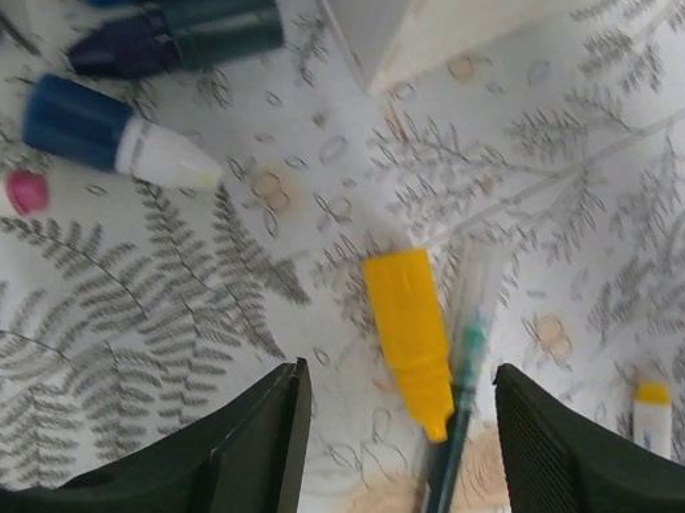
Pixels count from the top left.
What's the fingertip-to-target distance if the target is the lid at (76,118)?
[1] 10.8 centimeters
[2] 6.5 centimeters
1
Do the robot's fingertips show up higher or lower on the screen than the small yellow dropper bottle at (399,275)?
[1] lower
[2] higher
1
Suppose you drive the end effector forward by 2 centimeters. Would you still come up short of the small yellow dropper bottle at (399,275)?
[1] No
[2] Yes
2
